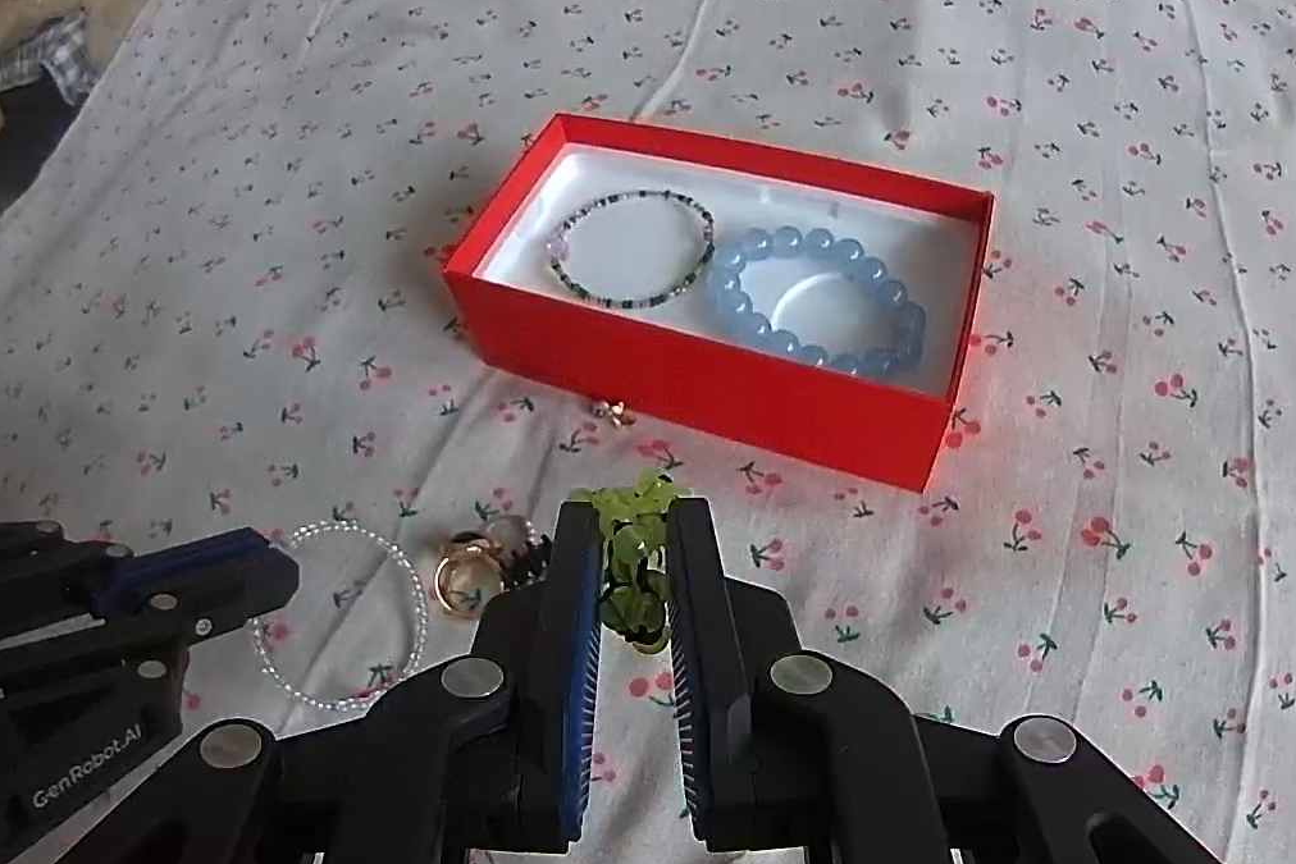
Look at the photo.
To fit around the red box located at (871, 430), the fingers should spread 10.8 cm.
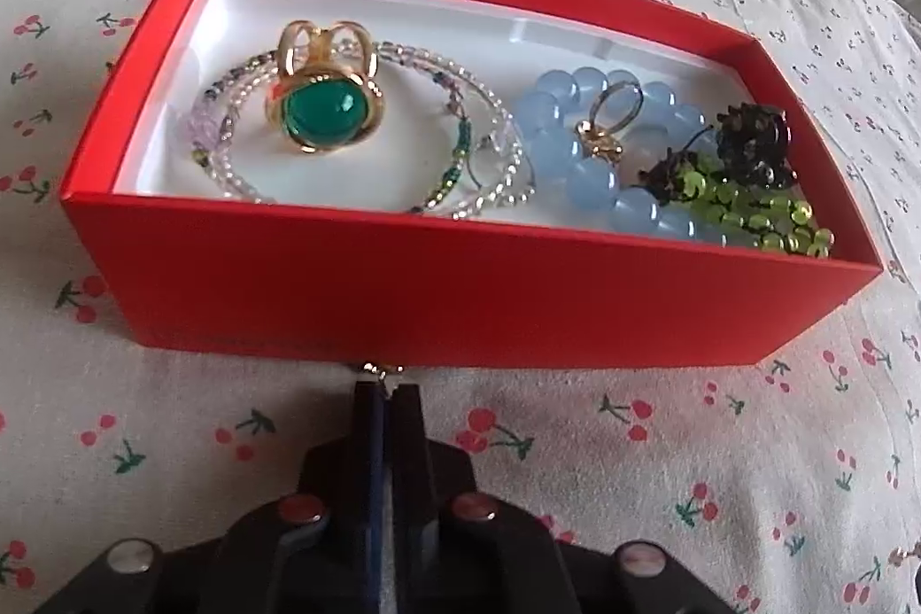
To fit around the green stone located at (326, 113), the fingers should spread 1.6 cm.
